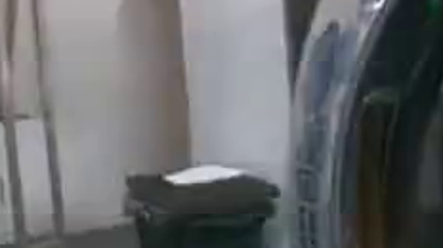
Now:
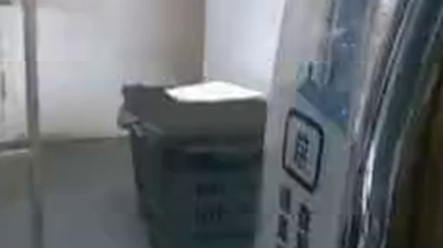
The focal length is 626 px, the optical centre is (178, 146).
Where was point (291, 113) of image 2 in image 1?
[301, 166]
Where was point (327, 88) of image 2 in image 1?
[316, 153]
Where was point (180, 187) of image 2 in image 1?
out of view
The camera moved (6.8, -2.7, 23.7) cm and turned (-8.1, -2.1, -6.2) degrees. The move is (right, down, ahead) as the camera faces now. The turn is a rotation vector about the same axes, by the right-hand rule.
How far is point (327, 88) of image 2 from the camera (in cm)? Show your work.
Match in image 1: (316, 153)
Lens distortion: small
With the camera's turn undone = (316, 153) rotated by (8.1, 2.1, 6.2) degrees = (345, 80)
Disparity in x = 345 − 327 = 18 px
Pixels from centre = 345 − 178 = 167 px
Depth = (focal length × move right − pixels from centre × move ahead) / disparity = (626 × 6.8 − 167 × 23.7) / 18 = (4256.8 − 3957.9) / 18 = 298.9 / 18 = 16.6 cm
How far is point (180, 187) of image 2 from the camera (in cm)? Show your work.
Match in image 1: out of view, so can't triangulate
Depth by eye ≈ 158.2 cm
